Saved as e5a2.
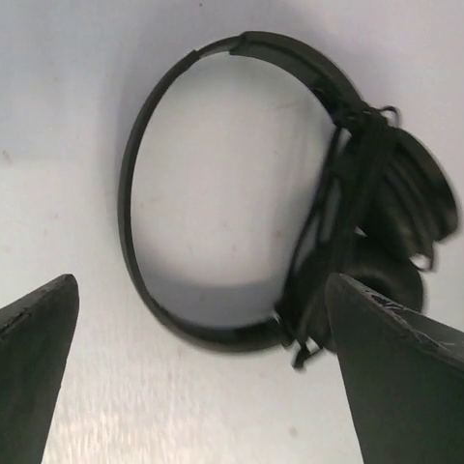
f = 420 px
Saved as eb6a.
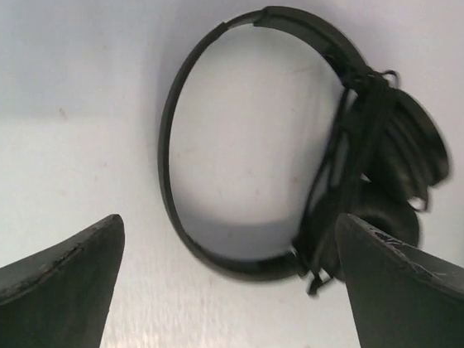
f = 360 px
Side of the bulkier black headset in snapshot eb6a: right.
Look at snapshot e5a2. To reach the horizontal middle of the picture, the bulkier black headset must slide left.
